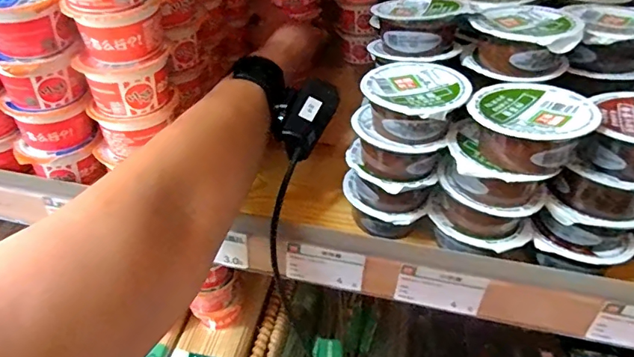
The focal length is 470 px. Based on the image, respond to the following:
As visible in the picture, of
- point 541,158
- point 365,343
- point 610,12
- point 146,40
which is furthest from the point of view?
point 365,343

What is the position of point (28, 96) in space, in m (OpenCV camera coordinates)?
(-0.225, -0.063, 0.343)

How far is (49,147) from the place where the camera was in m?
0.376

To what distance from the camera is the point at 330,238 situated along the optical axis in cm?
36.6

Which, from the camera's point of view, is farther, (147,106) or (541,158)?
(147,106)

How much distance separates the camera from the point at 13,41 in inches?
12.68

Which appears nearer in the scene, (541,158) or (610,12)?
(541,158)

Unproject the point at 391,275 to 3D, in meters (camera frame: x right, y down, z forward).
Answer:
(0.055, 0.072, 0.375)

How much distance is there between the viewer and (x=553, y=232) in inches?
13.95

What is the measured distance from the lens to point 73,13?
0.302 m

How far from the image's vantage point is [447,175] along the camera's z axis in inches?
13.72

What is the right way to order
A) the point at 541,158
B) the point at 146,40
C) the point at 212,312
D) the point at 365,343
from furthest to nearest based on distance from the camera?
the point at 365,343
the point at 212,312
the point at 146,40
the point at 541,158

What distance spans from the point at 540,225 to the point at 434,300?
0.094m

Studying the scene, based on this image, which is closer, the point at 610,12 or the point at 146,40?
the point at 146,40

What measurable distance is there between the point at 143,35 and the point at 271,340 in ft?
1.516

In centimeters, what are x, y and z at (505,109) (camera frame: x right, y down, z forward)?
(11.6, -4.4, 31.1)

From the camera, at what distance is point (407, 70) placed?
1.146ft

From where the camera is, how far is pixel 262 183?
0.434 metres

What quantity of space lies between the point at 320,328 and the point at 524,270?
0.379 m

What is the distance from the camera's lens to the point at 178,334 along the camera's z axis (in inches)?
24.74

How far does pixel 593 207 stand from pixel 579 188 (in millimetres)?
14

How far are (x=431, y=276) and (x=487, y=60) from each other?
0.165 meters

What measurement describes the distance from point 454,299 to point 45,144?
13.75 inches
